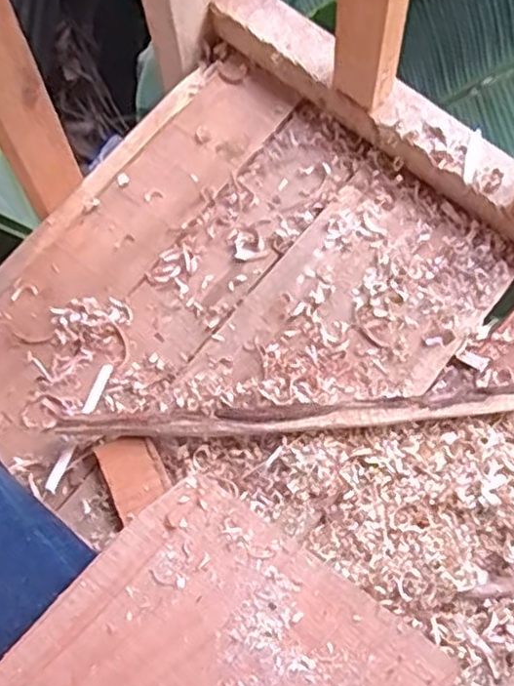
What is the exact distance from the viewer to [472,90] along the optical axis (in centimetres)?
129.1

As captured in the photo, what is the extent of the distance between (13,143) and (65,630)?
40.8 cm

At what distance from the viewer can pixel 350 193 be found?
2.196 feet

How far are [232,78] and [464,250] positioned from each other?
0.28m

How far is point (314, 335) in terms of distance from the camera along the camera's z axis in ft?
2.02

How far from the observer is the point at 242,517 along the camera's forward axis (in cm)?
38.8

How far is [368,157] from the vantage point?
68.1 cm

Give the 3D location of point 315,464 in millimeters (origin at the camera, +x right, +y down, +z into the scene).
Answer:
(49, 104, 556)

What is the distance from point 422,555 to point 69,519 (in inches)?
11.54

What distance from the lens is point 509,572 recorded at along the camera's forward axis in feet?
1.64

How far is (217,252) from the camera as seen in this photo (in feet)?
2.15

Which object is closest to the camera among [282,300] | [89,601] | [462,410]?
[89,601]

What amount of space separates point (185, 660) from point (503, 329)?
0.41 m

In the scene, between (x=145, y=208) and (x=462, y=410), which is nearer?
(x=462, y=410)

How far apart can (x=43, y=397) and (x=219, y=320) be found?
0.17 metres

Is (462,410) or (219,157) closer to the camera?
(462,410)

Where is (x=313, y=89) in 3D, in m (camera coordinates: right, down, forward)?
(0.055, -0.222, 0.691)

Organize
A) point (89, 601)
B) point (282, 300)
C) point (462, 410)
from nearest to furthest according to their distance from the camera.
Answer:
point (89, 601), point (462, 410), point (282, 300)

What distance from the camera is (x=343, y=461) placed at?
0.56m

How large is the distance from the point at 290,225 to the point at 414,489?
27.0 centimetres

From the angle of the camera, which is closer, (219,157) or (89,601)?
(89,601)

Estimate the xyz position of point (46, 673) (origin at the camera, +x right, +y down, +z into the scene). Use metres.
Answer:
(-0.111, 0.173, 0.337)

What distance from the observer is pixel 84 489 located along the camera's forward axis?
0.57 meters
